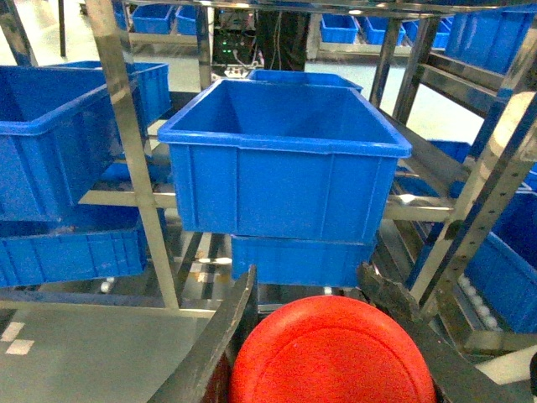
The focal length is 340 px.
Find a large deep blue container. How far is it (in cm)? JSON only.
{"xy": [285, 160], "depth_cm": 47.2}
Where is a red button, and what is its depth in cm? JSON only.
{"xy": [331, 357], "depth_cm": 6.3}
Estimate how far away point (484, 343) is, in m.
0.846
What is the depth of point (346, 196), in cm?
50.0
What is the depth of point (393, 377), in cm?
6.8
